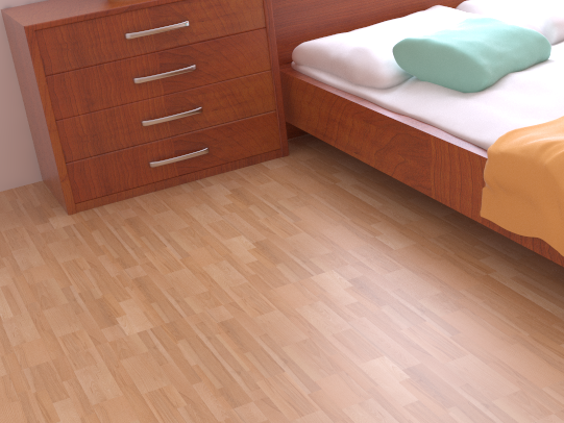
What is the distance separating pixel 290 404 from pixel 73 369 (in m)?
0.56

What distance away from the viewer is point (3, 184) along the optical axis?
333 cm

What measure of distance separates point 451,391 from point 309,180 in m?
1.31

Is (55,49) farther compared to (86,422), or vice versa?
(55,49)

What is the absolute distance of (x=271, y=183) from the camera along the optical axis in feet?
10.1

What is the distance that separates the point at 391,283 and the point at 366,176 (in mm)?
764

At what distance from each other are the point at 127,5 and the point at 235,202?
2.29ft

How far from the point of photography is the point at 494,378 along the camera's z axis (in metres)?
1.91

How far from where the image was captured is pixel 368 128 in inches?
111

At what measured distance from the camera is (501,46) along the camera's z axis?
9.16ft

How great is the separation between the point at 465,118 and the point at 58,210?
1389mm

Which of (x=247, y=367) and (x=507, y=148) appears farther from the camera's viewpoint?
(x=507, y=148)

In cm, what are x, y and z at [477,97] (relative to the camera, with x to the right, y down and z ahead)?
(55, -32, 263)

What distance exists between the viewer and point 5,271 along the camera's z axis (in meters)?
2.69

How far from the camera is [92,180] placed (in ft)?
9.98

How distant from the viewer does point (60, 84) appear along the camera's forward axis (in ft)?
9.53

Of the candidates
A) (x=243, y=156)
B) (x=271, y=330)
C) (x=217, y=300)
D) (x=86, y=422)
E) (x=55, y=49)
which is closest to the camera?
(x=86, y=422)

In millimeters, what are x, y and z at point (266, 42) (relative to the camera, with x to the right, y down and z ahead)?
(-53, -569, 3160)

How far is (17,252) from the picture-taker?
2.80m

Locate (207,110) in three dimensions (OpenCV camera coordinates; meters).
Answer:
(-0.25, -0.34, 3.14)

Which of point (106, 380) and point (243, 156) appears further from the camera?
point (243, 156)

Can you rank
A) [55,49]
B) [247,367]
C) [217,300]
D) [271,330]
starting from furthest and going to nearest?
1. [55,49]
2. [217,300]
3. [271,330]
4. [247,367]

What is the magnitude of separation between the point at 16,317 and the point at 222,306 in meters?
0.56
